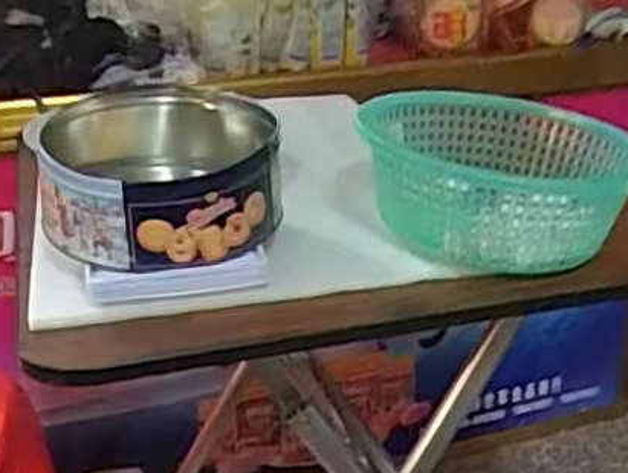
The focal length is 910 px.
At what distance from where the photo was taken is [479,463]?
1633 millimetres

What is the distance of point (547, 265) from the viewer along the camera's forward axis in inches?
28.03

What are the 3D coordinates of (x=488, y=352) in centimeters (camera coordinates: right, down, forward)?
(15.7, 10.5, 82.4)

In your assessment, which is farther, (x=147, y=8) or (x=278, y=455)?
(x=278, y=455)

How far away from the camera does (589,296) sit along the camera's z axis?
71.8cm

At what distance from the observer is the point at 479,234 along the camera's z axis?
69.1 cm

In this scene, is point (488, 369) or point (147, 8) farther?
point (147, 8)

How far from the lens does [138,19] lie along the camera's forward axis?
1.371 meters

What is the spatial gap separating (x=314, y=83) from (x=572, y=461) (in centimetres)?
81.9

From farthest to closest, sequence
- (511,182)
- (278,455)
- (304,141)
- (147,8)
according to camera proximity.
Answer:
(278,455) → (147,8) → (304,141) → (511,182)

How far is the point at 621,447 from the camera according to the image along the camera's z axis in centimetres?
166.2

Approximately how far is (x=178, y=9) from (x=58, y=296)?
721 mm

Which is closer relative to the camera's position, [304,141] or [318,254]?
[318,254]

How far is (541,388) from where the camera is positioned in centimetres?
163.2

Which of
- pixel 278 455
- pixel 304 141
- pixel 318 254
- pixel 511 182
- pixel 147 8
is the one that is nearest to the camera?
pixel 511 182

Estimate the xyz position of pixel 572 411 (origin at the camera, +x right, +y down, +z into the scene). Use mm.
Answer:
(474, 320, 1674)

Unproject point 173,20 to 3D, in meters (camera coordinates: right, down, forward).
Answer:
(-0.204, -0.313, 1.321)

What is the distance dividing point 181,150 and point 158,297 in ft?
0.693

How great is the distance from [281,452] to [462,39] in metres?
0.707

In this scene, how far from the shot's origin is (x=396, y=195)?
739 millimetres

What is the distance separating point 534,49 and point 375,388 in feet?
1.992

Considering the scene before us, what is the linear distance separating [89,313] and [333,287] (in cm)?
18.6

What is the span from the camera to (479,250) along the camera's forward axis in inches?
27.54
